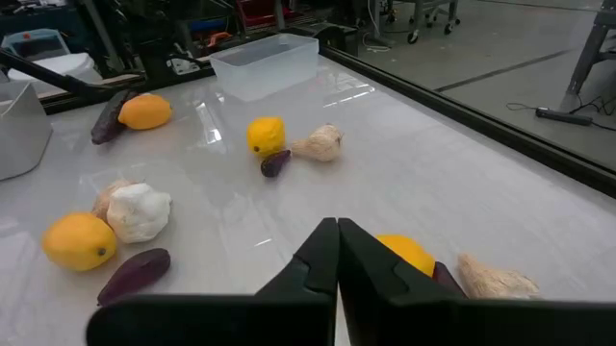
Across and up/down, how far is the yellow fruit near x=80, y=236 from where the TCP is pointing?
8.0 inches left / 3.3 inches down
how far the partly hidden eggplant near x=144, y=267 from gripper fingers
8.5 inches
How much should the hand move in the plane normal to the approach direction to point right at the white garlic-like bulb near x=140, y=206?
6.6 inches left / 2.9 inches down
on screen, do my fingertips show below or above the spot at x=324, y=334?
above
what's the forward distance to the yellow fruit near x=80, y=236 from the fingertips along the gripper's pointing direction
5.0 inches
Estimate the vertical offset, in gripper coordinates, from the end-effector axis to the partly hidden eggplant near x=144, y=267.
4.2 inches down
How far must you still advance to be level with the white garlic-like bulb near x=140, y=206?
6.4 inches
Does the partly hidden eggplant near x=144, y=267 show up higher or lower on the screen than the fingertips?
lower
